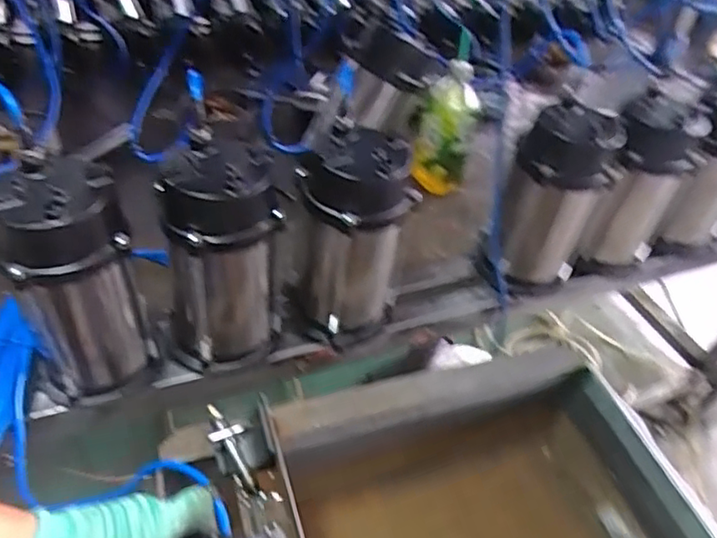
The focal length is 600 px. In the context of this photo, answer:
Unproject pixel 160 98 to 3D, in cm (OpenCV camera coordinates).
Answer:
(-36.5, -31.3, 110.4)

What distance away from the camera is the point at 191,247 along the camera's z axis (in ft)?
1.925

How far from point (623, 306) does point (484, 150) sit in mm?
1034

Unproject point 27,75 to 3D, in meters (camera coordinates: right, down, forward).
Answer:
(-0.658, -0.384, 1.189)

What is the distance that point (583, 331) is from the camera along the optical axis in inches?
69.04

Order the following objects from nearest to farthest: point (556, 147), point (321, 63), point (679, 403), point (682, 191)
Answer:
point (556, 147)
point (682, 191)
point (321, 63)
point (679, 403)

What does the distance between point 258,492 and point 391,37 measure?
64.5cm

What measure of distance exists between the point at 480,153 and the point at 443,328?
0.490 meters

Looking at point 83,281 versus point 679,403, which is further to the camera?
point 679,403

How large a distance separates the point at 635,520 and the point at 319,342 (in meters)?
0.443

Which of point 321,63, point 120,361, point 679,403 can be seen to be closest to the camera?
point 120,361

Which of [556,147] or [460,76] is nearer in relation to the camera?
[556,147]

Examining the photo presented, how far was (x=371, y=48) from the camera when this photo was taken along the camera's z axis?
0.888 m

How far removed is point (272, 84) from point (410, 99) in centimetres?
32.6

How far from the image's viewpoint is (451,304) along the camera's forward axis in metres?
0.839

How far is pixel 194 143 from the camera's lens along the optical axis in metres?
0.617

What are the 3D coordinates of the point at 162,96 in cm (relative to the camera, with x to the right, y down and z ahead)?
(-35.9, -31.6, 109.7)

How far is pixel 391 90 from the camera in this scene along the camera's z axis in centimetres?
91.0

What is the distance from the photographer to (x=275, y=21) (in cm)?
131.0

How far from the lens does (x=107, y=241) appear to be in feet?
1.812

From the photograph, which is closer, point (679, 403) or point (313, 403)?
point (313, 403)

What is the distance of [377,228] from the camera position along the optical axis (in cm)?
65.8

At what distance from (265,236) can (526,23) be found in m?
1.209
